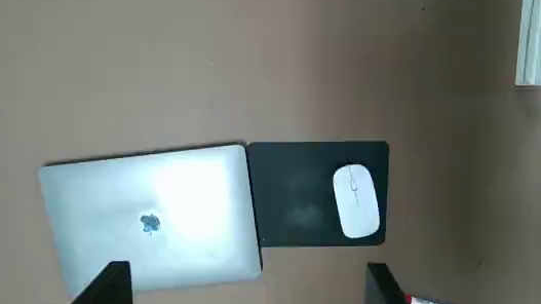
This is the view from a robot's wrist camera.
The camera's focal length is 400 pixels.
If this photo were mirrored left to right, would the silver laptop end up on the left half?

no

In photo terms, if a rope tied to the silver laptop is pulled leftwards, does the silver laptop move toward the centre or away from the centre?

away from the centre

